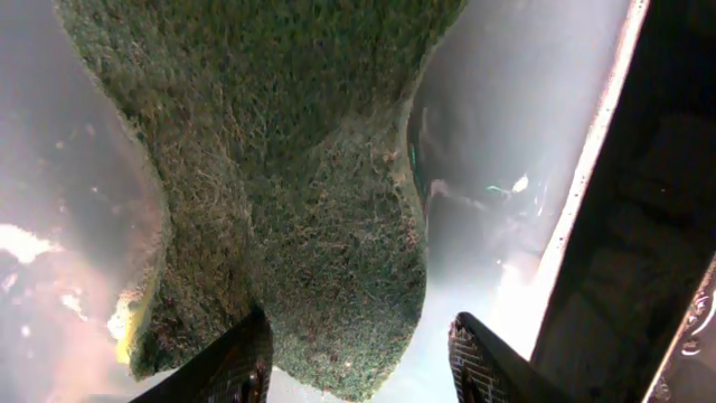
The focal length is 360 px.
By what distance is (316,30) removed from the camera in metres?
0.07

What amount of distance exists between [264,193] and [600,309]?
0.311 ft

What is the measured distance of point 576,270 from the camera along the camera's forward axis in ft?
0.35

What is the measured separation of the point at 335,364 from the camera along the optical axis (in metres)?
0.09

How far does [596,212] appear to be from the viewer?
0.10m

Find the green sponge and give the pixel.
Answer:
(303,202)

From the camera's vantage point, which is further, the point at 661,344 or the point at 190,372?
the point at 661,344

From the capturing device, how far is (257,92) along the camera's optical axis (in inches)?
2.81

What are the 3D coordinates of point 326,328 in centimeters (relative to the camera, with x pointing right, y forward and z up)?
(-0.8, 8.9, -3.1)

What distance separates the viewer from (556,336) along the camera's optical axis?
0.11 meters

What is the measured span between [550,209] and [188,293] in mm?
101

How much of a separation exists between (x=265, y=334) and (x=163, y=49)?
0.07 meters

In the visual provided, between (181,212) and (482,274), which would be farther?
(482,274)

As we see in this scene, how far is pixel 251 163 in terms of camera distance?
76 millimetres

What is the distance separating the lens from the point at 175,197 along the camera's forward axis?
0.08 meters

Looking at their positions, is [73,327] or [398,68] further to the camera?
[73,327]

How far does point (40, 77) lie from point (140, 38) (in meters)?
0.03

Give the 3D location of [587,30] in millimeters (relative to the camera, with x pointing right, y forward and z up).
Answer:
(57, 91, 43)
